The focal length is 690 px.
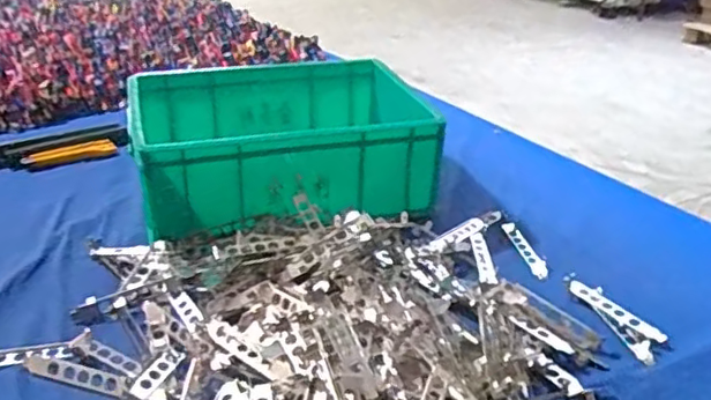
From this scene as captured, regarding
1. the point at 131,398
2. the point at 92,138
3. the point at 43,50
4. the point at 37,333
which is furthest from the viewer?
the point at 43,50

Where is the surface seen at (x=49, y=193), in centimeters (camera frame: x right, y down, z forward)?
(-44.9, -0.9, 101.3)

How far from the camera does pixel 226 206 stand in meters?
0.912

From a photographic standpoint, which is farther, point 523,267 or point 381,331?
point 523,267

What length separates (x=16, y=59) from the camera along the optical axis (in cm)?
150.7

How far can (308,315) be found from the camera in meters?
0.677

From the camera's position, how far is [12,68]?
1.458 m

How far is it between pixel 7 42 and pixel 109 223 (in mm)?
936

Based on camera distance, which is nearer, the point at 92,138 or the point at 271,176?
the point at 271,176

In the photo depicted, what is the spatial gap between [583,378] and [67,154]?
34.07 inches

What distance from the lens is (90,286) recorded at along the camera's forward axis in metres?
0.803

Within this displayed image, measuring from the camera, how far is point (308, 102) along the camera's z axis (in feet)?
3.831

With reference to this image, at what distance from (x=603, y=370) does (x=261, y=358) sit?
1.128 feet

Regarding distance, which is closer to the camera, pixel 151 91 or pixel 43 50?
pixel 151 91

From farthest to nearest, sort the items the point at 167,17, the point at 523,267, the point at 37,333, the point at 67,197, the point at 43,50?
the point at 167,17
the point at 43,50
the point at 67,197
the point at 523,267
the point at 37,333

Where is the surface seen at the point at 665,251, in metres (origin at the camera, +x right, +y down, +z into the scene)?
(0.425, 0.070, 0.948)

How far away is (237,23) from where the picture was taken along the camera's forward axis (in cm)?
196.2

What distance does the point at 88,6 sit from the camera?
6.905ft

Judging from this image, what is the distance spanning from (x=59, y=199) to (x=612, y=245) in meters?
0.787

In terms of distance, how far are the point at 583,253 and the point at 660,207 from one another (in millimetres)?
234

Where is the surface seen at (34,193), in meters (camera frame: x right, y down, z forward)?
(-0.470, -0.009, 1.011)

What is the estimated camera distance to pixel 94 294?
0.788m

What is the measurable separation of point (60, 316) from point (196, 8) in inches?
63.61
